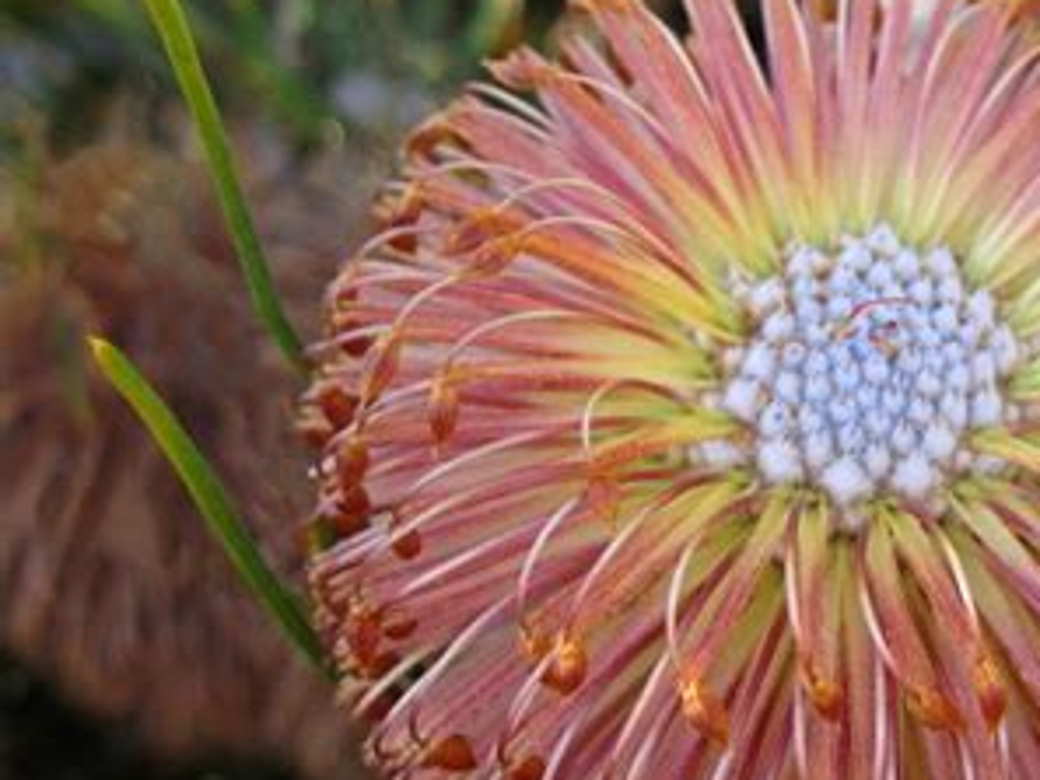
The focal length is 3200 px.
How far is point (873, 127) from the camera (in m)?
0.262
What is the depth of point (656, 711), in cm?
23.7
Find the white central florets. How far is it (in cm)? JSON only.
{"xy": [866, 372], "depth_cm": 25.1}
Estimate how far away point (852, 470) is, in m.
0.245
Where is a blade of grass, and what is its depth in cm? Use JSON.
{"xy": [204, 120], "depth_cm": 24.5}
